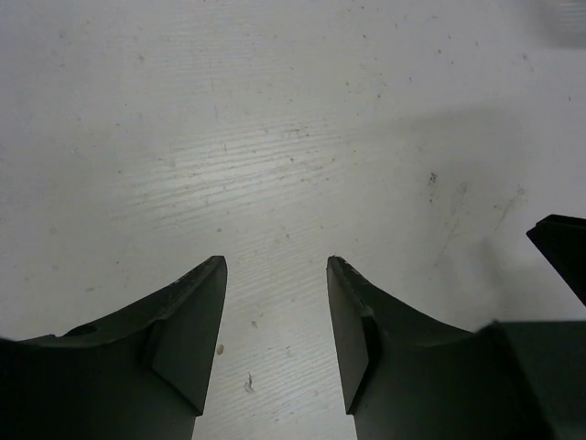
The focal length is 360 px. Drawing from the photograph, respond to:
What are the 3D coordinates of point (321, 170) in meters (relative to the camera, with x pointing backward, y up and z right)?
(-0.243, 0.037, 0.024)

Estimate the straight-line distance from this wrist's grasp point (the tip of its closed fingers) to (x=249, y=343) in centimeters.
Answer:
8.7

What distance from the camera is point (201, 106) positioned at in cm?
21.8

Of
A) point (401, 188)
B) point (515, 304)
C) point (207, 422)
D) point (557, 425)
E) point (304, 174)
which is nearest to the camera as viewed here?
point (557, 425)

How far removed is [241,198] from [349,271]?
118 mm

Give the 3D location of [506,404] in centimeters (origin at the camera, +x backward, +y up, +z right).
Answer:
(-3.6, -1.8, 2.2)

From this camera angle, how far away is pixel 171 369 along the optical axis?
0.09 m

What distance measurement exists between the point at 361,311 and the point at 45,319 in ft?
0.56

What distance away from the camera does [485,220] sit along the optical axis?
29.3 cm

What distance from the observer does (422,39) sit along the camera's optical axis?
288 millimetres

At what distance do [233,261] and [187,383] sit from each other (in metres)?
0.12

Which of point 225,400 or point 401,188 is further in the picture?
point 401,188

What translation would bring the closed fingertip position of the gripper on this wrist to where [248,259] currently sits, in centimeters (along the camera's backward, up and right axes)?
(-7.0, -0.5, -1.8)

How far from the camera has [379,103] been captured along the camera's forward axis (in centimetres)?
26.6

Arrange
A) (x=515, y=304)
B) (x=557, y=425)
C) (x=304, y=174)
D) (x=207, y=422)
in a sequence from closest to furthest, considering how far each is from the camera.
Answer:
1. (x=557, y=425)
2. (x=207, y=422)
3. (x=304, y=174)
4. (x=515, y=304)

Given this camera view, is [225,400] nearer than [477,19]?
Yes

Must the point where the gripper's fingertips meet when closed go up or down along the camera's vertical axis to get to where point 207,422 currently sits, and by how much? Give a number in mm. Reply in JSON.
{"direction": "down", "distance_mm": 96}

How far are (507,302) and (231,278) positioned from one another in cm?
23.3

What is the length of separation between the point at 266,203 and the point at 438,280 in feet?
0.48

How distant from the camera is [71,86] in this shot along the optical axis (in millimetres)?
194

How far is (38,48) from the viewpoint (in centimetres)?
19.0

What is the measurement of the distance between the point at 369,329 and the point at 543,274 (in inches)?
12.39

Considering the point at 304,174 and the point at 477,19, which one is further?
the point at 477,19

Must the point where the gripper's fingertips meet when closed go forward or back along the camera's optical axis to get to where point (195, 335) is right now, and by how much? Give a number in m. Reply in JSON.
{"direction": "back", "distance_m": 0.042}

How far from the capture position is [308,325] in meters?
0.23

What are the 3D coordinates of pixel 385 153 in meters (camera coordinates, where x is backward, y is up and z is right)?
(-0.264, 0.053, 0.074)

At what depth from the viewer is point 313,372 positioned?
228 millimetres
